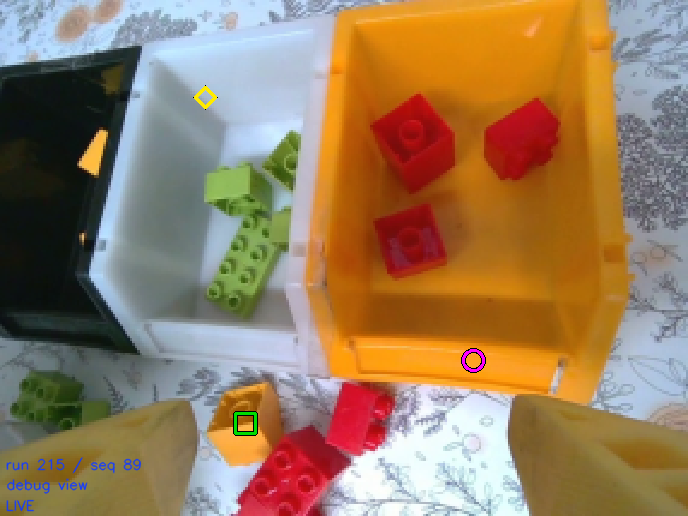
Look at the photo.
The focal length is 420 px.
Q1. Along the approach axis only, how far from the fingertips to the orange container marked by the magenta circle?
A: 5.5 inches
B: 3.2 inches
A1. B

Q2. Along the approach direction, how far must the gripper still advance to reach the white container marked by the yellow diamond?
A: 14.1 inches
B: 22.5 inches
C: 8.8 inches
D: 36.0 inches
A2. C

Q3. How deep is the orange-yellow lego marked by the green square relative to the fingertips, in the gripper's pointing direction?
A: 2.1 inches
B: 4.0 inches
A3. B

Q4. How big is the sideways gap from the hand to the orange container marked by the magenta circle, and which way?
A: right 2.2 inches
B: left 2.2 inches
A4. A

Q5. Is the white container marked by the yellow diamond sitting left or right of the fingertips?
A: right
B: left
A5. B

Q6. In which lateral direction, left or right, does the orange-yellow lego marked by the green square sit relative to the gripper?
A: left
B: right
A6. A

